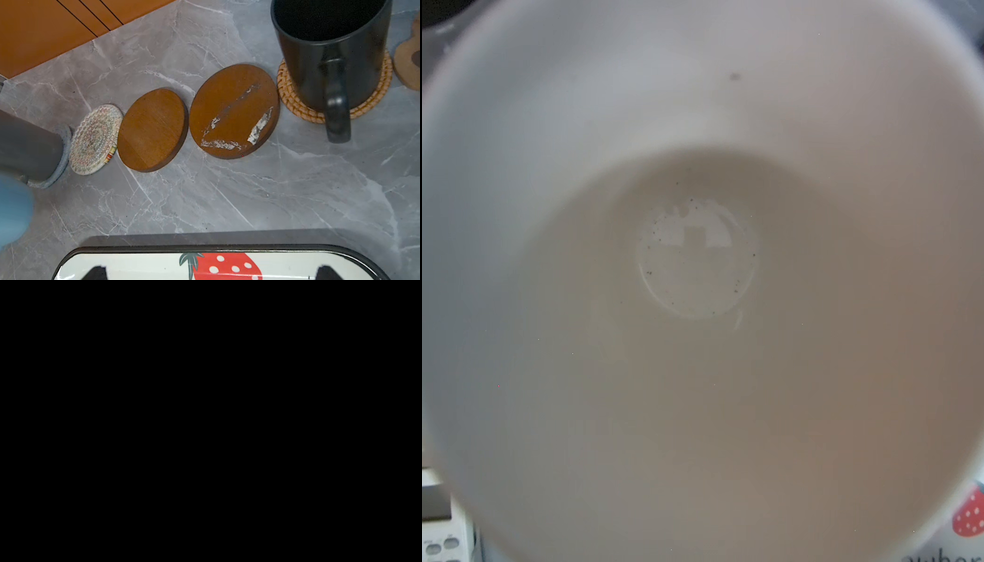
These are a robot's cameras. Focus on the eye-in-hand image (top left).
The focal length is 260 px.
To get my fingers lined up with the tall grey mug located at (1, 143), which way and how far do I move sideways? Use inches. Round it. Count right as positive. -11
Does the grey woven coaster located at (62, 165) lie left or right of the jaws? left
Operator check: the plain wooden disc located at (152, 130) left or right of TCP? left
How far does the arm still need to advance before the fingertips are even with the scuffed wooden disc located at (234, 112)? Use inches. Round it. 8
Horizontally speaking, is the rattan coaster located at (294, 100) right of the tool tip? Yep
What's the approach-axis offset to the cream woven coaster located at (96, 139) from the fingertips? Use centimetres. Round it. 28
